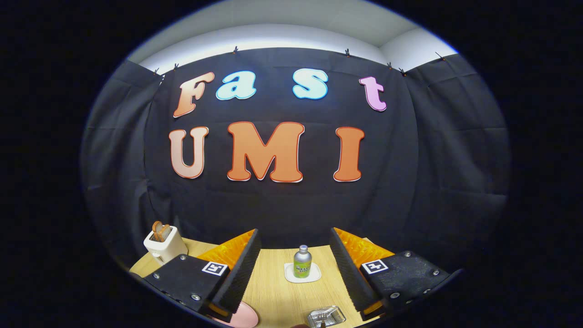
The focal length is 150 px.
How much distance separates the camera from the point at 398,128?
2.163ft

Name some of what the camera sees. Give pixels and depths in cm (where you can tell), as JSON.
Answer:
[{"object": "toaster", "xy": [164, 245]}, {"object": "white coaster", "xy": [291, 277], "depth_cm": 41.3}, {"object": "wire cutlery holder", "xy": [326, 315]}, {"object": "wooden table", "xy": [278, 291]}, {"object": "pink plate", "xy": [241, 317]}]

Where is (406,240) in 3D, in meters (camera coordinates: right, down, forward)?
(0.746, 0.547, 0.684)

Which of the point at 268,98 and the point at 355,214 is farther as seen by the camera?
the point at 355,214

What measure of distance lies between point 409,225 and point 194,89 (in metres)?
1.630

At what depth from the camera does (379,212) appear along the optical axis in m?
0.709

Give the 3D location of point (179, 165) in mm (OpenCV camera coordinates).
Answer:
(-649, -31, 651)

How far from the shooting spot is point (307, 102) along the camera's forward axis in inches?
24.76

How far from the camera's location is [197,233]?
722 millimetres

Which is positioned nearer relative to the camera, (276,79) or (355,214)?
(276,79)

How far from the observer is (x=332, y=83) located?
2.033 feet

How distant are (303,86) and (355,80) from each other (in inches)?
11.88

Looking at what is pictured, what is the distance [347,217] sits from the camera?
70.6cm

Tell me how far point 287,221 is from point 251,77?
856 mm

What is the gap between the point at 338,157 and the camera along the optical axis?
661 millimetres

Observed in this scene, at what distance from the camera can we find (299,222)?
692mm

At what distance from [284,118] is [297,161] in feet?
0.764
